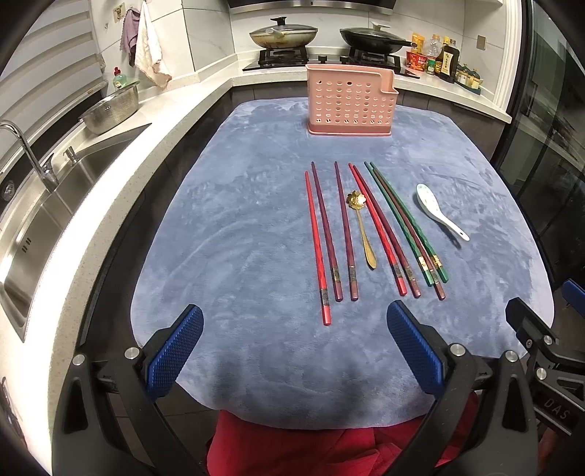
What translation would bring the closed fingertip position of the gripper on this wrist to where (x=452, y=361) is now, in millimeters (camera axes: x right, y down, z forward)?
(58, 10, -73)

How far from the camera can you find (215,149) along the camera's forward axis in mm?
426

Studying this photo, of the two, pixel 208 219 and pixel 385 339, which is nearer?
pixel 385 339

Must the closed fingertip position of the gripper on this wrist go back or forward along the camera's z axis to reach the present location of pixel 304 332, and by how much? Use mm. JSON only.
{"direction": "forward", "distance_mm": 84}

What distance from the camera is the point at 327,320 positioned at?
21.8 centimetres

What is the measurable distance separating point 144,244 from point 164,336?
347mm

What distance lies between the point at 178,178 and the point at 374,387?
541 millimetres

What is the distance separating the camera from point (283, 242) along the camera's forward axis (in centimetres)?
28.1

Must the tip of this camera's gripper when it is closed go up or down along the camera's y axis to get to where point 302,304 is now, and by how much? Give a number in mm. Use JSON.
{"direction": "down", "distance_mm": 36}

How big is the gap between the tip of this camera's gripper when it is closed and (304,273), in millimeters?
125

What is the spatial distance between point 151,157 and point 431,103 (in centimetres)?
99.6

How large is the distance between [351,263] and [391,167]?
21.8cm

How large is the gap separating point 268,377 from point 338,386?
0.225 ft

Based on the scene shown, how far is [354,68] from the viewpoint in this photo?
1.162ft

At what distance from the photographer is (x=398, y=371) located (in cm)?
17.9

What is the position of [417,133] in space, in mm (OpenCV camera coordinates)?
(303, -254, 444)

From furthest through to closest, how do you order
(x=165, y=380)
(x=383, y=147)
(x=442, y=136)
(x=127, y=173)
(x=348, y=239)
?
(x=442, y=136) → (x=383, y=147) → (x=127, y=173) → (x=348, y=239) → (x=165, y=380)

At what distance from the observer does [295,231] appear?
28.9 cm

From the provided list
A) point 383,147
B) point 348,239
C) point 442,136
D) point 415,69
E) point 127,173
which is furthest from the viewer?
point 415,69

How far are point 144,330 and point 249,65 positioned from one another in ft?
3.422

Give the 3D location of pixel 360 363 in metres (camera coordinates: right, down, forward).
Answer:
(0.067, 0.124, 0.191)

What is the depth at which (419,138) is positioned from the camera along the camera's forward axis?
0.430 meters

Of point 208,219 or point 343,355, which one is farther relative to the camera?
point 208,219

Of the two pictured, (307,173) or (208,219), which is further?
(307,173)

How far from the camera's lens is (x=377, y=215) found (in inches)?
11.56

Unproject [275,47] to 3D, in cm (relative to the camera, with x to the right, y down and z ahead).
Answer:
(-8.1, -85.9, 74.8)

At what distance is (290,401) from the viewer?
0.177 meters
